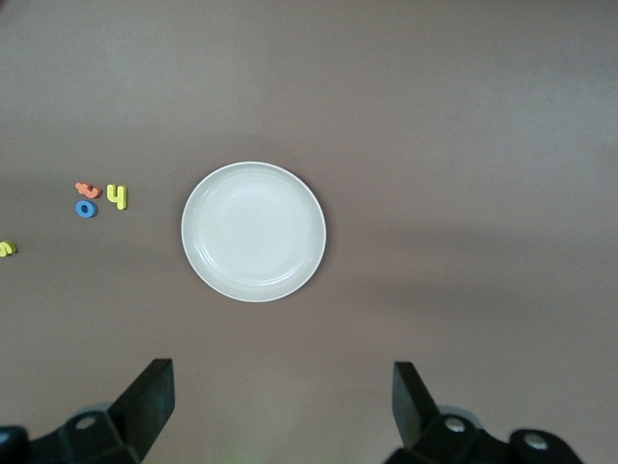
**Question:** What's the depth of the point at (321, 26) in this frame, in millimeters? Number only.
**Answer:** 470

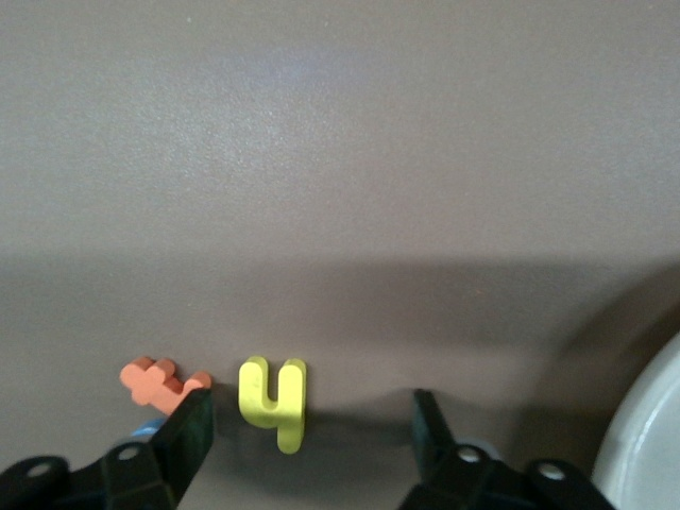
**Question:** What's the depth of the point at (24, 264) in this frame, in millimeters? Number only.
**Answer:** 157

